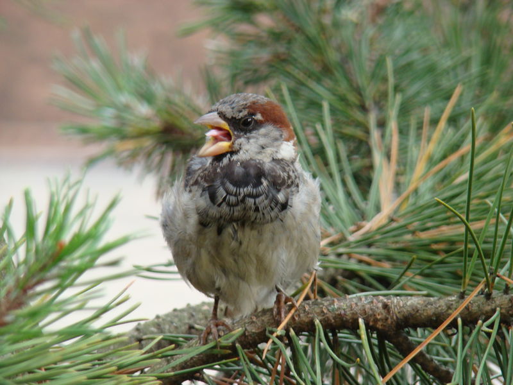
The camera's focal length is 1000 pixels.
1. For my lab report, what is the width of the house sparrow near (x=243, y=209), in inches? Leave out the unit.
2.7
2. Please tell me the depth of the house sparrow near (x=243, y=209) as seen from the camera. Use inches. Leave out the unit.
16.9
